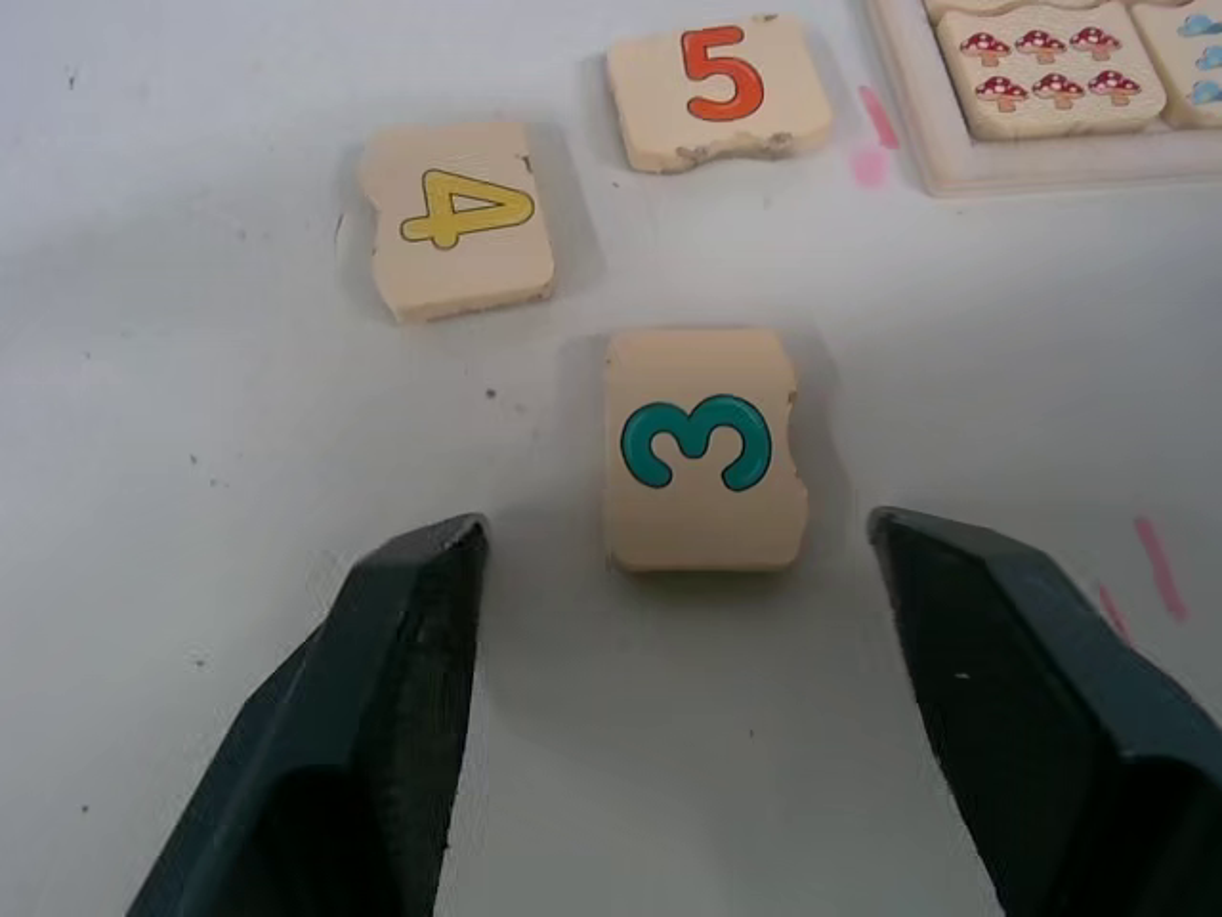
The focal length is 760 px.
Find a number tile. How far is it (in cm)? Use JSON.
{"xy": [464, 247], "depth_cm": 12.0}
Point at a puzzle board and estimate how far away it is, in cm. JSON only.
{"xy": [957, 163], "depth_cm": 13.2}
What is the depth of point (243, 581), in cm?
10.4
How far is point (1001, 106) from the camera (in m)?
0.13
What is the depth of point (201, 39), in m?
0.14
